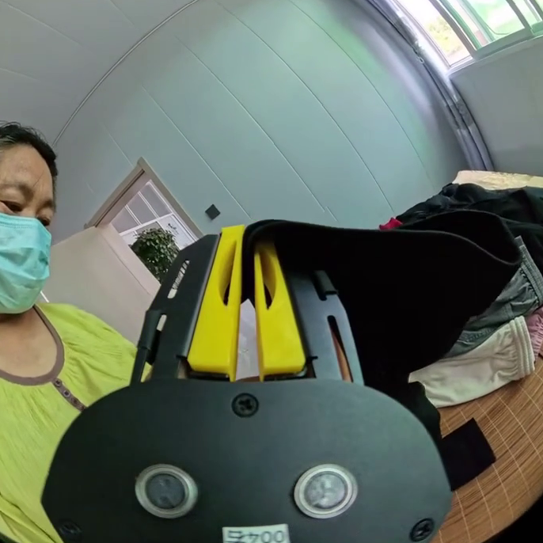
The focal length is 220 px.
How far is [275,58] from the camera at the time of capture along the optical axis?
1872mm

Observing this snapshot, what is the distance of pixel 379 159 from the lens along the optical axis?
2.391m

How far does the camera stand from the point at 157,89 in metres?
1.985

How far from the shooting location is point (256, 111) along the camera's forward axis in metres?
2.186

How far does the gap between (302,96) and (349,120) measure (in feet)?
2.115

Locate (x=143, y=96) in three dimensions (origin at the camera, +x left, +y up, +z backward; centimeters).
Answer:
(168.1, 227.7, -201.2)

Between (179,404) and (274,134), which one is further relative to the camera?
(274,134)

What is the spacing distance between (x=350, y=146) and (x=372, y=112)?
1.794 ft

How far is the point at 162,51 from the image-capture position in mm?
1728

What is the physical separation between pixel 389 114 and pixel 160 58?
10.260 feet

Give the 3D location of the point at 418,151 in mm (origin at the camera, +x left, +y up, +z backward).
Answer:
(-2004, 1490, -2300)

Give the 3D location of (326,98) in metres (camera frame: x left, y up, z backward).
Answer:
(-0.718, 2.027, -2.092)

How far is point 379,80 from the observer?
1926 millimetres

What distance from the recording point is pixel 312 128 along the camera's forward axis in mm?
2267

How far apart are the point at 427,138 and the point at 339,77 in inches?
56.04

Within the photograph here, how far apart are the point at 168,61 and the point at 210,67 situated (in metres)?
0.621

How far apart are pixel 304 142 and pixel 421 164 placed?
1650 mm

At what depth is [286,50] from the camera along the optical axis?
5.966 ft

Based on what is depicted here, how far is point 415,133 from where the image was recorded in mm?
2195

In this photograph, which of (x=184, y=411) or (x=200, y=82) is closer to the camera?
(x=184, y=411)

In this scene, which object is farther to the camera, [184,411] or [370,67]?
[370,67]
